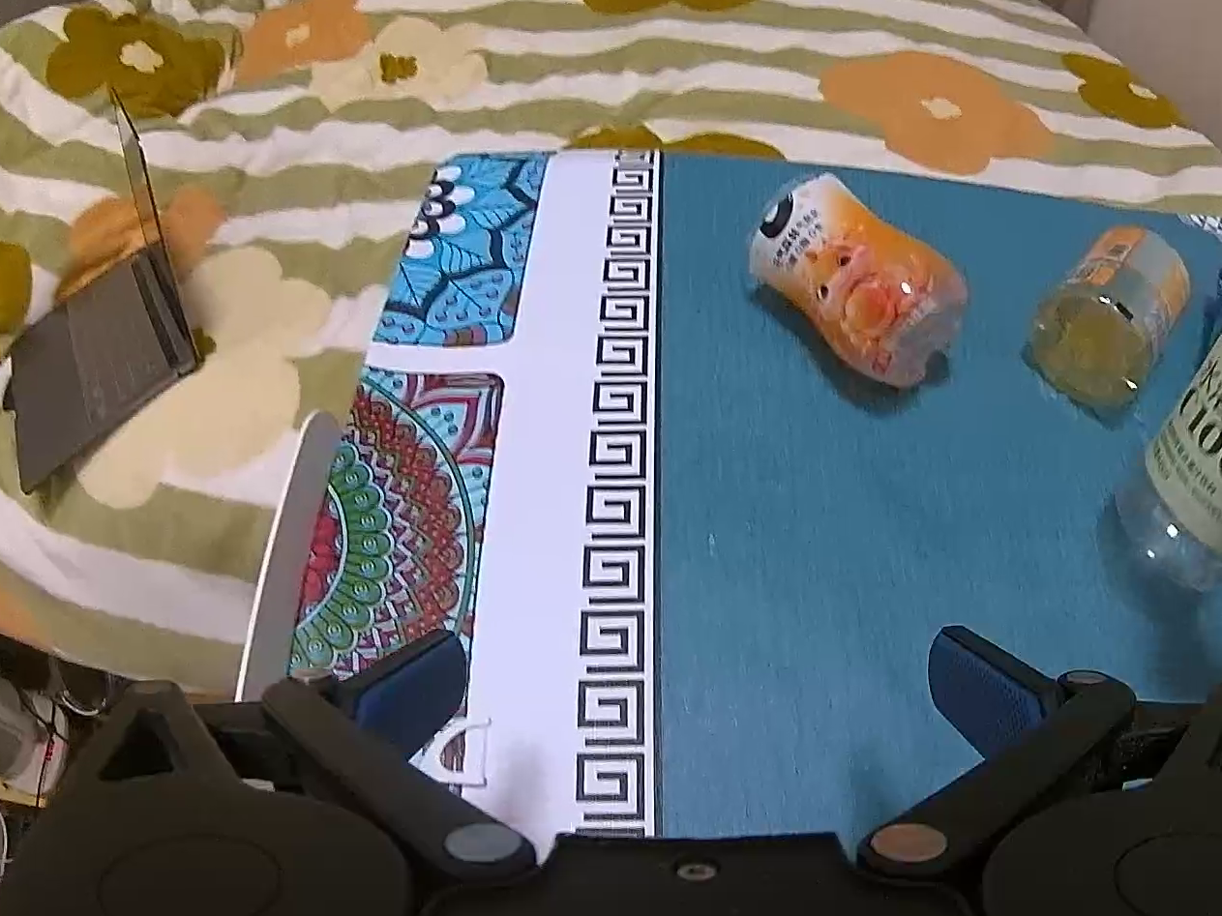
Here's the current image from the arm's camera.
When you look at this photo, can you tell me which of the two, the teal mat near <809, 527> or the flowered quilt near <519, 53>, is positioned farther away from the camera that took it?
The flowered quilt is further away.
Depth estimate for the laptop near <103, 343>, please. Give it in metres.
I'd say 0.520m.
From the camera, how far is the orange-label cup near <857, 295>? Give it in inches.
It's about 10.5in away.
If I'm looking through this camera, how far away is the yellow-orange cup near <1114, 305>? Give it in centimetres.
Close to 26.2cm.
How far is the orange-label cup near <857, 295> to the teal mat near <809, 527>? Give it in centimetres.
Roughly 9.0cm in a straight line.
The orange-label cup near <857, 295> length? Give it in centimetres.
About 9.4cm.
